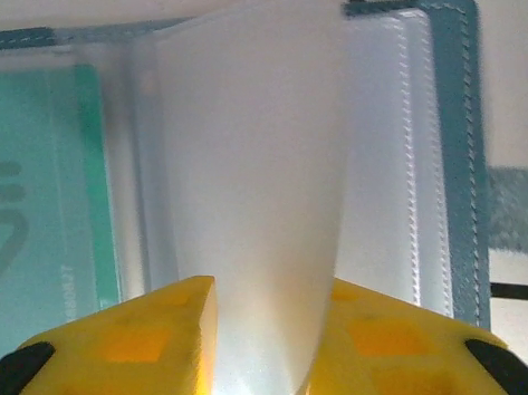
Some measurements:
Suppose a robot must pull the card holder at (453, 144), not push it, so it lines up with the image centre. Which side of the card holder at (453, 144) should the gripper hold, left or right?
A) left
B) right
A
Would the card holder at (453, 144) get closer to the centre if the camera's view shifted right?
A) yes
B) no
A
